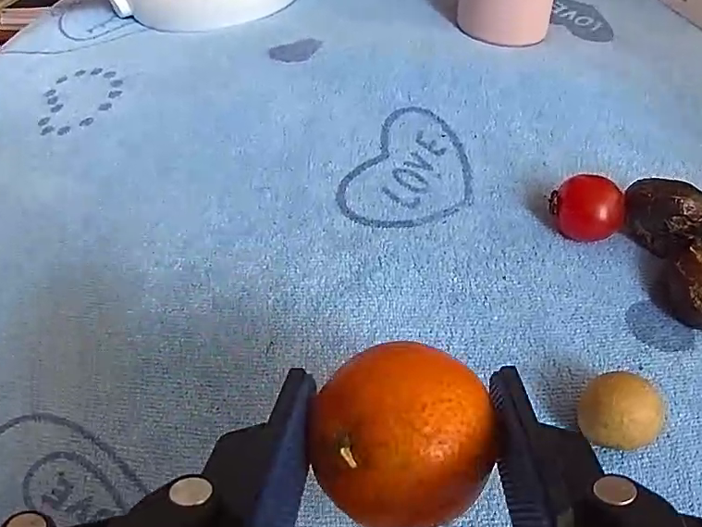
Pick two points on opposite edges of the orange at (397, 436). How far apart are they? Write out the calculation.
Actual span ~ 3.5 cm
Edges: (308, 436), (496, 436)
Span in the image = 496 - 308 = 188 px
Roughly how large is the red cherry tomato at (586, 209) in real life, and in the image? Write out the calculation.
Actual span ~ 2.7 cm
Edges: (586, 174), (586, 241)
Span in the image = 241 - 174 = 67 px
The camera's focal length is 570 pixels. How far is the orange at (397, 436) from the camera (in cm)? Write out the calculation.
Distance from the camera = focal length * actual span / span in the image = 570 * 3.5 / 188 = 10.6 cm
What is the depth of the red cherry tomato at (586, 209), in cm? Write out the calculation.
Distance from the camera = focal length * actual span / span in the image = 570 * 2.7 / 67 = 23.0 cm
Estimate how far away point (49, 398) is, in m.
0.160
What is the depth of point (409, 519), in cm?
9.6
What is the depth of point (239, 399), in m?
0.171
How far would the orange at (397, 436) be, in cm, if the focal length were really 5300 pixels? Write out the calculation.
Distance from the camera = focal length * actual span / span in the image = 5300 * 3.5 / 188 = 98.7 cm
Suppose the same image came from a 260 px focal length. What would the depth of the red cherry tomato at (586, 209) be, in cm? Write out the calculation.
Distance from the camera = focal length * actual span / span in the image = 260 * 2.7 / 67 = 10.5 cm
